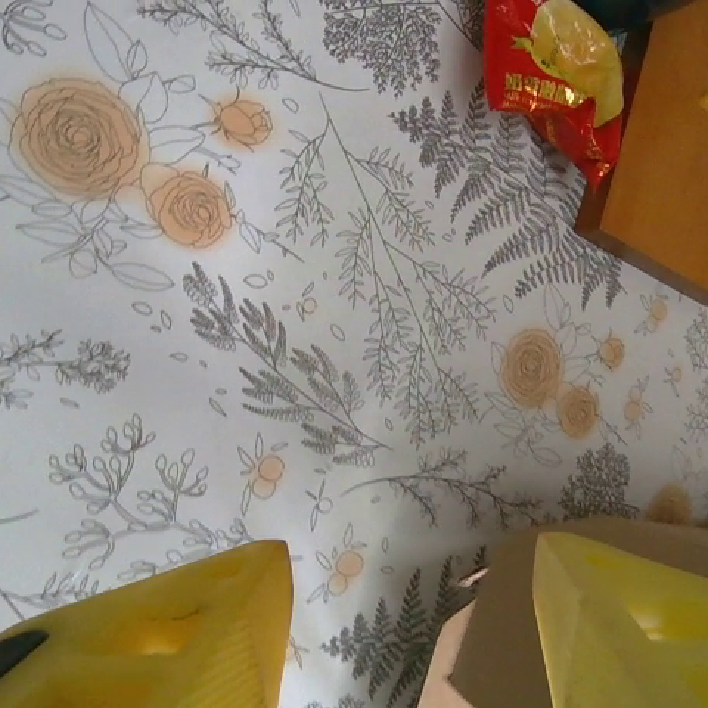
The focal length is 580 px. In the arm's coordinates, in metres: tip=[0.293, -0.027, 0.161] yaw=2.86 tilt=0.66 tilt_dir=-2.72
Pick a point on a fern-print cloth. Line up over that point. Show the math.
Fern-print cloth: pixel (261, 288)
Where the gripper would land: (218, 432)
Error right in the image ≈ 0.018 m
Error up in the image ≈ 0.055 m
Image right, in the arm's axes = (cos(yaw), sin(yaw)) = (cos(2.86), sin(2.86)) = (-0.961, 0.278)
Image up, in the arm's axes = (-sin(yaw), cos(yaw)) = (-0.278, -0.961)
Move = error right × image right + error up × image up = 0.018 × (-0.961, 0.278) + 0.055 × (-0.278, -0.961) = (-0.033, -0.048) m
Target = tip + move = (0.293, -0.027) + (-0.033, -0.048) = (0.260, -0.075) m
Distance to move = √((-0.033)² + (-0.048)²) = 0.058 m
Lined up before moving (within 0.02 m)? 0.058 ≥ 0.02, so no
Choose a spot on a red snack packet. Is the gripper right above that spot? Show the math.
Red snack packet: pixel (553, 62)
Where the gripper would land: (218, 432)
Error right in the image ≈ 0.142 m
Error up in the image ≈ 0.154 m
Image right, in the arm's axes = (cos(yaw), sin(yaw)) = (cos(2.86), sin(2.86)) = (-0.961, 0.278)
Image up, in the arm's axes = (-sin(yaw), cos(yaw)) = (-0.278, -0.961)
Move = error right × image right + error up × image up = 0.142 × (-0.961, 0.278) + 0.154 × (-0.278, -0.961) = (-0.179, -0.109) m
Target = tip + move = (0.293, -0.027) + (-0.179, -0.109) = (0.114, -0.136) m
Distance to move = √((-0.179)² + (-0.109)²) = 0.210 m
Lined up (within 0.02 m)? 0.210 ≥ 0.02, so no
